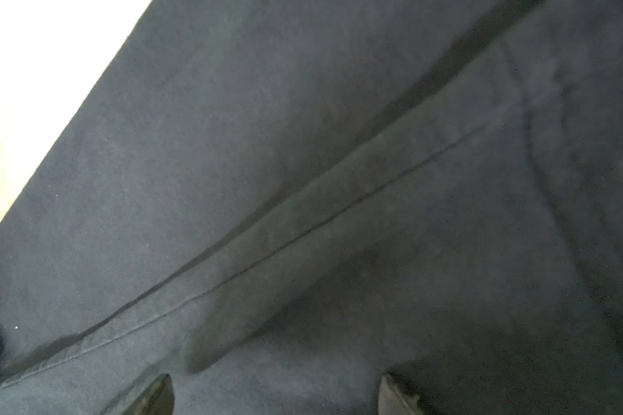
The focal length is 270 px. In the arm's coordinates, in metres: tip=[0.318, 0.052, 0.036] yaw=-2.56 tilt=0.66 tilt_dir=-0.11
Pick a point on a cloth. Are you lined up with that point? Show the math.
Cloth: pixel (369, 191)
Spot straight below the gripper: (297, 372)
Error right in the picture ~ 0.027 m
Error up in the picture ~ 0.065 m
Picture right, in the arm's axes = (cos(yaw), sin(yaw)) = (cos(-2.56), sin(-2.56)) = (-0.836, -0.549)
Picture up, in the arm's axes = (-sin(yaw), cos(yaw)) = (0.549, -0.836)
Move = error right * picture right + error up * picture up = 0.027 * (-0.836, -0.549) + 0.065 * (0.549, -0.836) = (0.013, -0.069) m
Goal = tip + move = (0.318, 0.052) + (0.013, -0.069) = (0.331, -0.017) m
Length of the move = sqrt(0.013**2 + (-0.069)**2) = 0.070 m
Lined up (within 0.02 m)? 0.070 >= 0.02, so no
